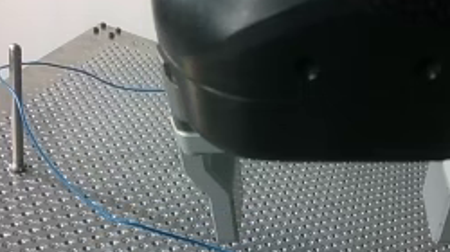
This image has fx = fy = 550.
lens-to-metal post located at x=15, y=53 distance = 57 cm.
